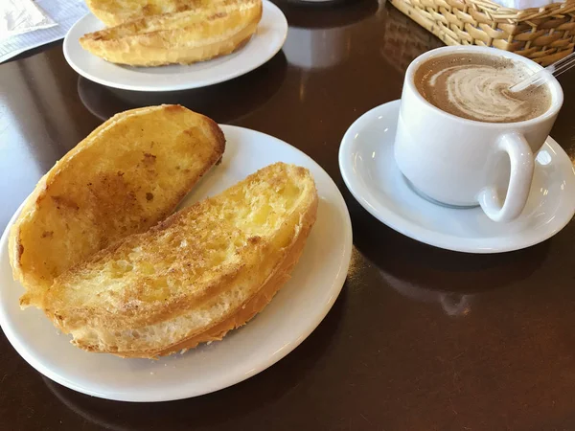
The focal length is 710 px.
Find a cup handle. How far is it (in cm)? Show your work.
Location: (515, 180)
Endpoints: (499, 220), (522, 135)
Apparent size = sqrt((522 - 499)^2 + (220 - 135)^2) = 88 px
Real size: about 4.5 cm
Depth = focal length * real size / apparent size = 710 * 4.5 / 88 = 36.3 cm
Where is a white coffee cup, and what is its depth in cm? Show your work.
Location: (471, 147)
Endpoints: (400, 115), (532, 174)
Apparent size = sqrt((532 - 400)^2 + (174 - 115)^2) = 145 px
Real size: about 7.7 cm
Depth = focal length * real size / apparent size = 710 * 7.7 / 145 = 37.7 cm
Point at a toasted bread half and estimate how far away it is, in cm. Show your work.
Location: (189, 270)
Endpoints: (64, 331), (315, 201)
Apparent size = sqrt((315 - 64)^2 + (331 - 201)^2) = 283 px
Real size: about 13.8 cm
Depth = focal length * real size / apparent size = 710 * 13.8 / 283 = 34.6 cm
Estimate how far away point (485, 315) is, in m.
0.367
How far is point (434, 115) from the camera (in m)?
0.372
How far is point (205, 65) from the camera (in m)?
0.532
